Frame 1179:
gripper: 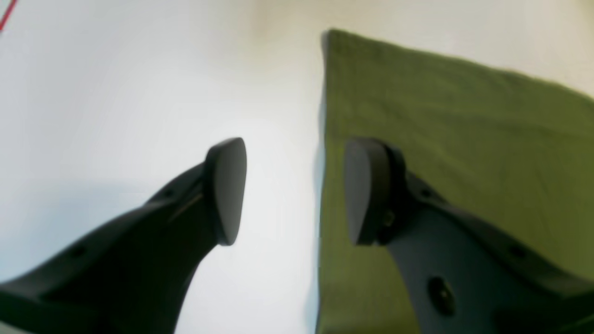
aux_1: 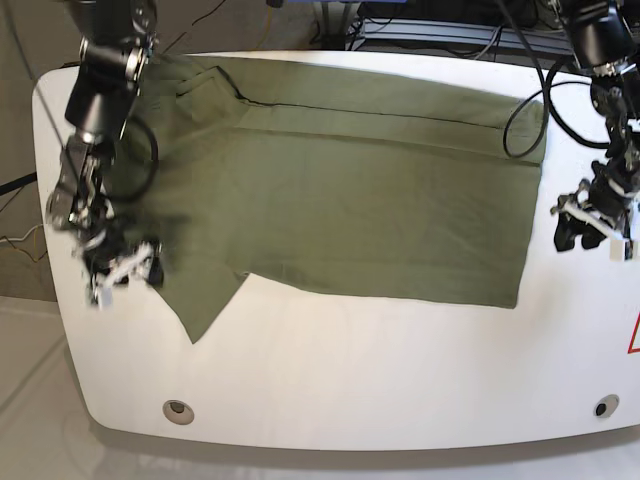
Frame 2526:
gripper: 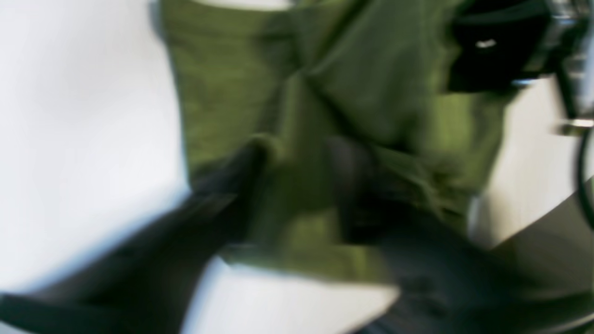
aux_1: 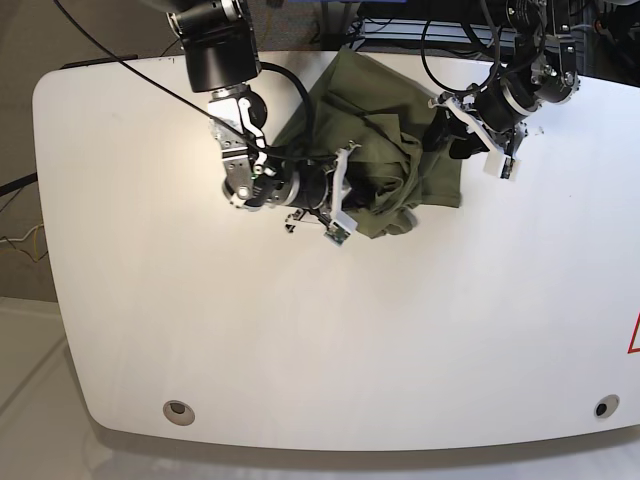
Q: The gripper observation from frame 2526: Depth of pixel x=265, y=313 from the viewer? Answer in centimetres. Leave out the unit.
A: 15.2
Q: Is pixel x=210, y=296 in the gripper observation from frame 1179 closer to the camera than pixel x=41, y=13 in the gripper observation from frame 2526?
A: No
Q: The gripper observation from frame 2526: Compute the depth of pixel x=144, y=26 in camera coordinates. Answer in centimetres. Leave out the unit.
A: 12.9
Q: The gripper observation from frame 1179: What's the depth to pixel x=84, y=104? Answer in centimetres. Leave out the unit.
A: 20.3
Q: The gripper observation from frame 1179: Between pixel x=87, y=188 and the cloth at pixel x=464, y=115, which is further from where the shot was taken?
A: cloth at pixel x=464, y=115
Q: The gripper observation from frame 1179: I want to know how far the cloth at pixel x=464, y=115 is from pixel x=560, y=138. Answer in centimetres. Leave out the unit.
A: 11.4
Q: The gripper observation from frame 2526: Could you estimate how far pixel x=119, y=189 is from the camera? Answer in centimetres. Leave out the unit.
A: 12.4
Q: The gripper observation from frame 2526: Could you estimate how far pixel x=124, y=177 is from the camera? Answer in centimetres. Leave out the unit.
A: 12.5
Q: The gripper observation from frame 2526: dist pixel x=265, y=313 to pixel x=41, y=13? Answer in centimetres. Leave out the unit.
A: 19.2
